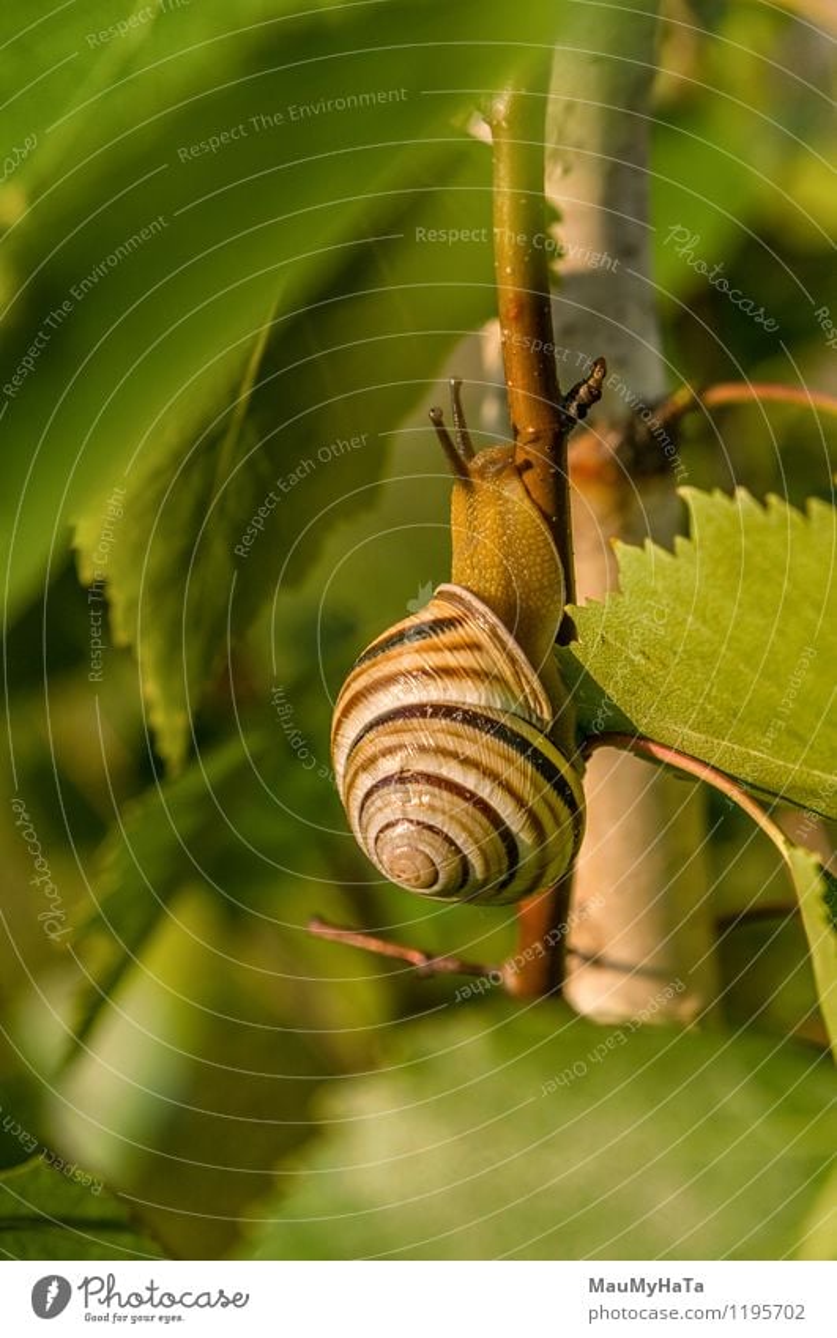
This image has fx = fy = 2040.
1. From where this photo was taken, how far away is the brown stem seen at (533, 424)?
approx. 0.133m
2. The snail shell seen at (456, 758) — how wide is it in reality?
approx. 0.020m
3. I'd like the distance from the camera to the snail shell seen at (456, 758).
approx. 0.135m
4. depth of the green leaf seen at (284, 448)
approx. 0.145m
